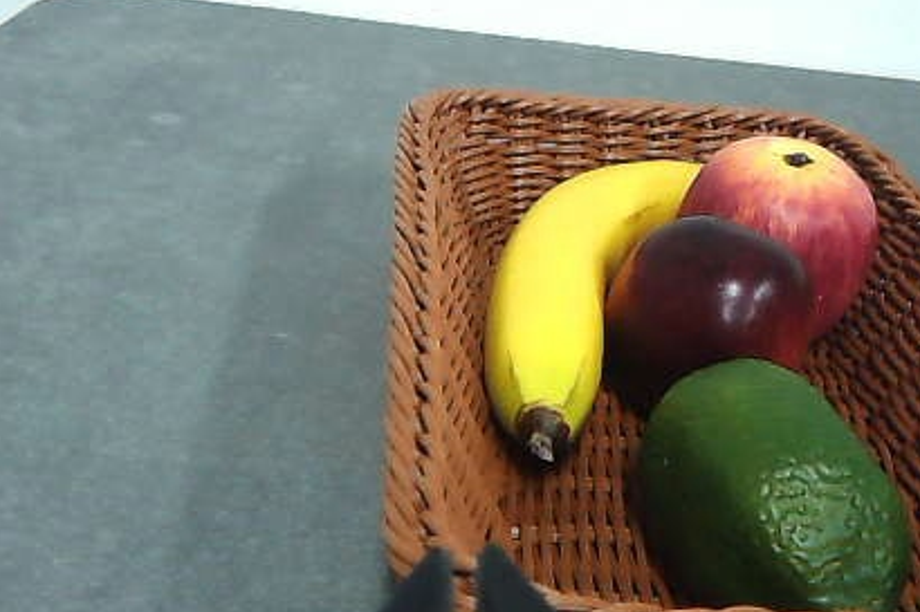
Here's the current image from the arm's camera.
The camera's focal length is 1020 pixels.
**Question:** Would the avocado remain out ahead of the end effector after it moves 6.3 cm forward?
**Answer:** Yes.

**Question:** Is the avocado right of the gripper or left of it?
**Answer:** Right.

